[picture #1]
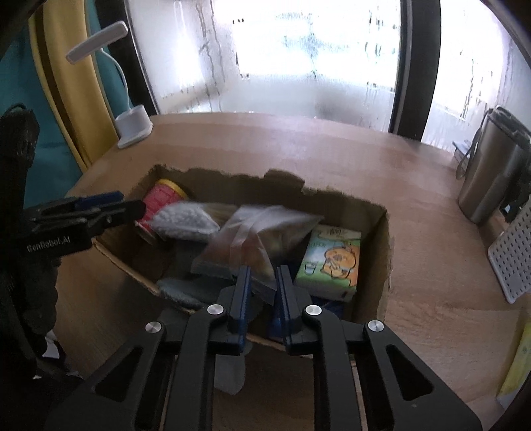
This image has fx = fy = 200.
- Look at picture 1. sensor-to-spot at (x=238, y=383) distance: 12.2 cm
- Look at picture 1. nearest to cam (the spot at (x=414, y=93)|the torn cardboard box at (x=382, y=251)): The torn cardboard box at (x=382, y=251)
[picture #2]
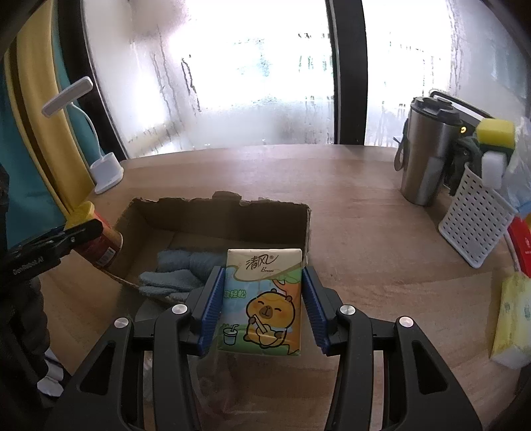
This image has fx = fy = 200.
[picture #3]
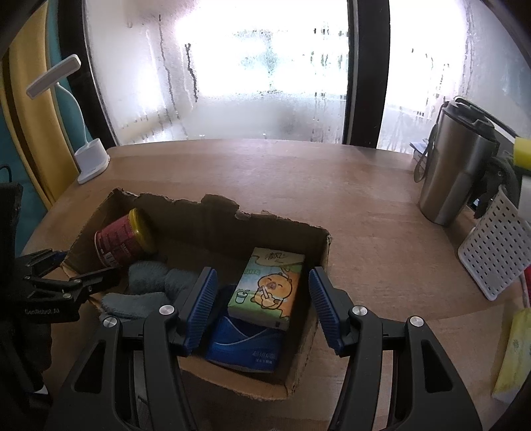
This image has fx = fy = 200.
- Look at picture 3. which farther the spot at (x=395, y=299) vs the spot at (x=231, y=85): The spot at (x=231, y=85)
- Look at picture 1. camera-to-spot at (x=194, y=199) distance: 22.8 cm
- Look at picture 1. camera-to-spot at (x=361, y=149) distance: 31.8 cm
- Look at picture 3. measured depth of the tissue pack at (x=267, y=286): 14.9 cm
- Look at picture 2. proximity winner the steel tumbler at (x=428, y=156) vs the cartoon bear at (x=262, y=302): The cartoon bear
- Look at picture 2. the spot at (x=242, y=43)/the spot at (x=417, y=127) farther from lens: The spot at (x=242, y=43)
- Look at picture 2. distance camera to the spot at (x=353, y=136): 43.8 cm
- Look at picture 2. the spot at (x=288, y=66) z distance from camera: 38.5 cm
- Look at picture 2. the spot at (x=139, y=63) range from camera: 39.2 cm
